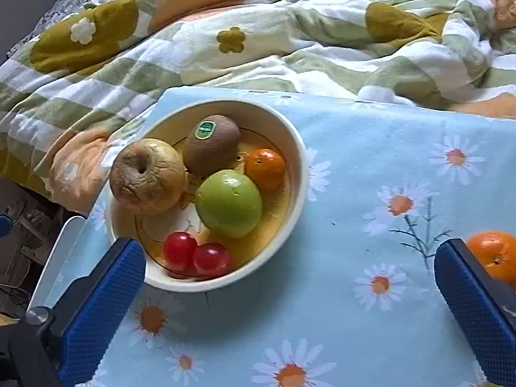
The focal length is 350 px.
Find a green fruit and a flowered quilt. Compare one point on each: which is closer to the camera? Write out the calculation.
Green fruit: pixel (228, 198), depth: about 26.1 cm
Flowered quilt: pixel (343, 7), depth: about 70.6 cm
Depths: 26.1 < 70.6
Closer to the camera: green fruit
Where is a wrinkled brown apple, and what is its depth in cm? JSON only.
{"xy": [149, 170], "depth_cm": 28.4}
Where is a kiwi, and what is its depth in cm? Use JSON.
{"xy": [212, 144], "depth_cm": 31.8}
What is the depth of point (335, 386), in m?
0.21
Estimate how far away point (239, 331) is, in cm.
24.9
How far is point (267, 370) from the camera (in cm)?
22.6
